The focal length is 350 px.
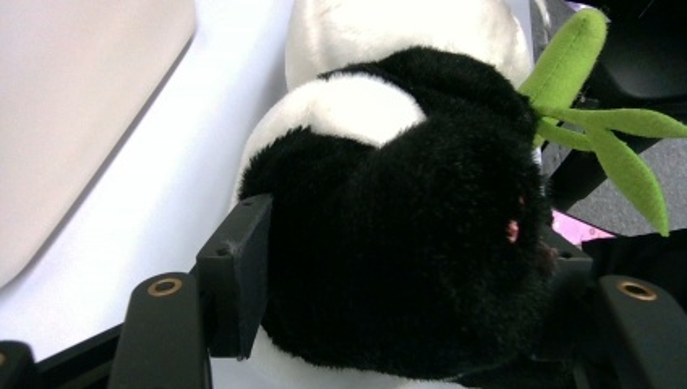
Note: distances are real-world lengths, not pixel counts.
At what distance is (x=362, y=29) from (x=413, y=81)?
0.056 m

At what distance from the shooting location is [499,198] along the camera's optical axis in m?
0.064

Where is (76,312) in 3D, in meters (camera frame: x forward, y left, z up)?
(0.184, 0.141, -0.062)

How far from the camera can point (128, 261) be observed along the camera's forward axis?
199 mm

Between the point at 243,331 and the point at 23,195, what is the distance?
6.48 inches

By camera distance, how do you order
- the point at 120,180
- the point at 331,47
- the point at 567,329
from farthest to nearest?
the point at 120,180 > the point at 331,47 > the point at 567,329

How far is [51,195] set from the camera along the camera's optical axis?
18.4 centimetres

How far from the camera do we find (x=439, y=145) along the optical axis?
0.218ft

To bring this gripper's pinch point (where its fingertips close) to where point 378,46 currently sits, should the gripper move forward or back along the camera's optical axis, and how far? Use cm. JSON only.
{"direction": "forward", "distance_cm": 5.0}

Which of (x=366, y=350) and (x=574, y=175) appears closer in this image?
(x=366, y=350)

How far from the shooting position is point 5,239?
166 mm

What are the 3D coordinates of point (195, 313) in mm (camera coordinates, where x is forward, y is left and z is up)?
(59, 25, -20)

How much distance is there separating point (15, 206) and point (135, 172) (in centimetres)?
6.4

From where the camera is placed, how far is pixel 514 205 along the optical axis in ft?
0.211

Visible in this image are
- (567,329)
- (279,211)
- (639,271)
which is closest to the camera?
(567,329)

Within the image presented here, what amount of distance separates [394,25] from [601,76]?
0.766ft

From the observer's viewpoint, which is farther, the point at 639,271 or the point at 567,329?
the point at 639,271

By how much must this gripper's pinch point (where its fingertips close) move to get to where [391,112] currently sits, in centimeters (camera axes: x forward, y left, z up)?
(0.5, -0.7, 3.5)

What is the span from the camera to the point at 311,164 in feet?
0.310

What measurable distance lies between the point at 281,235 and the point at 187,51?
0.778 ft

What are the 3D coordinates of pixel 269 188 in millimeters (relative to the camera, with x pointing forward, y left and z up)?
(104, 22, 2)

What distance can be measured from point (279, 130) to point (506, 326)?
0.298ft

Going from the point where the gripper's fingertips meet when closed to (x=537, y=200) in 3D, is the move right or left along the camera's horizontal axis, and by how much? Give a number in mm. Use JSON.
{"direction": "right", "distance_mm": 26}

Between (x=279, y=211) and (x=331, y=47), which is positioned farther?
(x=331, y=47)

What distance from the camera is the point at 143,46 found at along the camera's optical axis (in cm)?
21.6

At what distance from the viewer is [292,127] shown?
11.6cm

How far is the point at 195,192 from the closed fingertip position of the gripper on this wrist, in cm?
15.0
